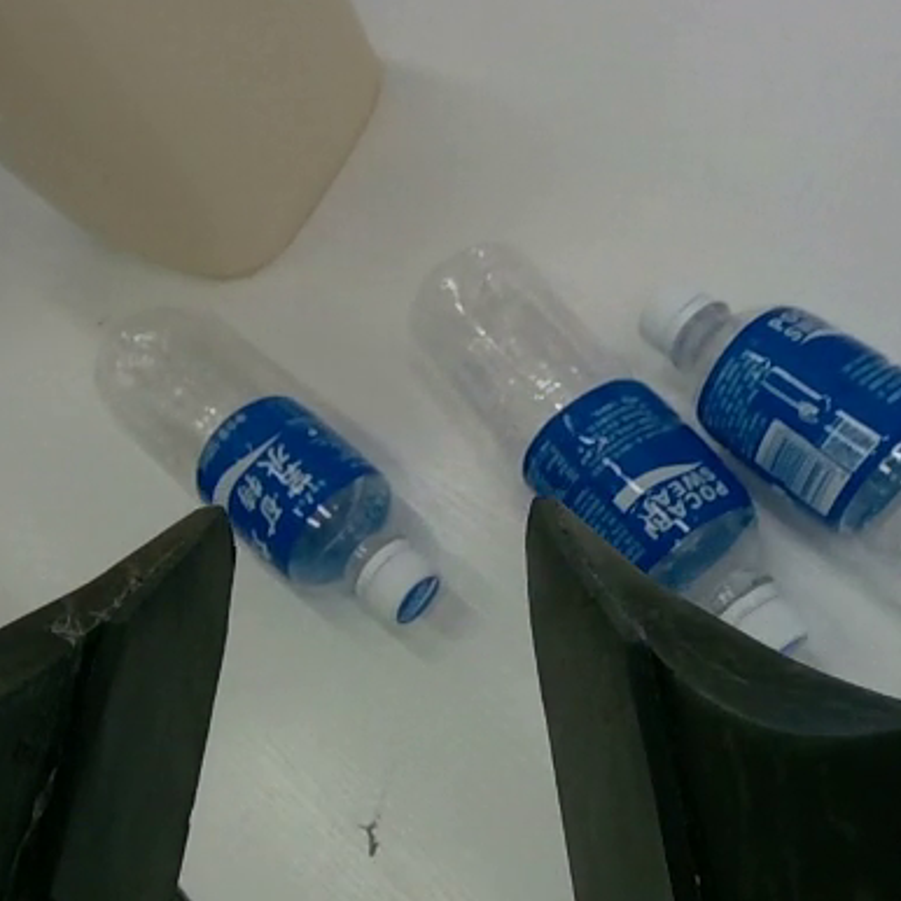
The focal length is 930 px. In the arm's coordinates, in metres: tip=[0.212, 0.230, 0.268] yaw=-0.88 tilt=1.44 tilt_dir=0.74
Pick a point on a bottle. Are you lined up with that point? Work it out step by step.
Bottle: pixel (232, 425)
Where the gripper would land if it went straight down: (634, 776)
Offset right in the picture: about -0.146 m
Offset up in the picture: about 0.144 m
Picture right, in the arm's axes = (cos(yaw), sin(yaw)) = (cos(-0.88), sin(-0.88)) = (0.637, -0.771)
Picture up, in the arm's axes = (-sin(yaw), cos(yaw)) = (0.771, 0.637)
Move = offset right * picture right + offset up * picture up = -0.146 * (0.637, -0.771) + 0.144 * (0.771, 0.637) = (0.018, 0.204) m
Goal = tip + move = (0.212, 0.230) + (0.018, 0.204) = (0.230, 0.434) m
Distance to move = sqrt(0.018^2 + 0.204^2) = 0.205 m
Lined up (within 0.02 m)? 0.205 >= 0.02, so no
